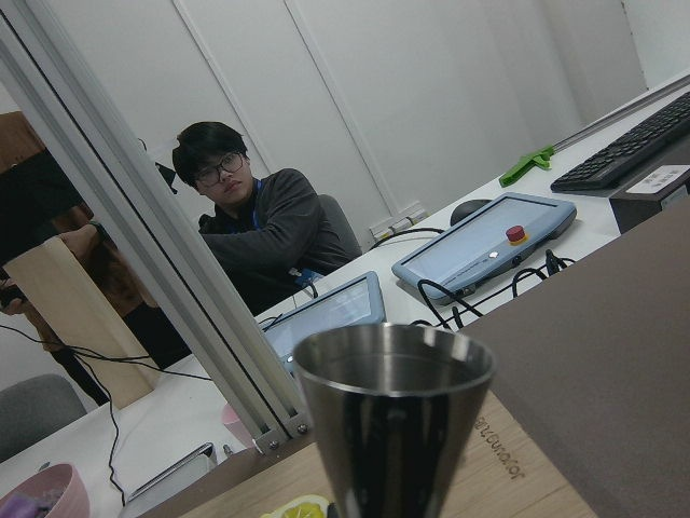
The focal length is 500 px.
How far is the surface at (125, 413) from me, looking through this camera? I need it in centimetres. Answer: Around 109.7 cm.
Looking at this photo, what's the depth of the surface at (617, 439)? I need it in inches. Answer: 13.5 in or so.
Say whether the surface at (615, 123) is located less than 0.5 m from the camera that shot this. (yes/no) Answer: No.
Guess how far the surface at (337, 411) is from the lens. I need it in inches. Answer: It's roughly 5.3 in from the lens.
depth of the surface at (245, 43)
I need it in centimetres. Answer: Roughly 217.2 cm from the viewpoint.
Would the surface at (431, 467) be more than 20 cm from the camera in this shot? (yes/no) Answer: No.
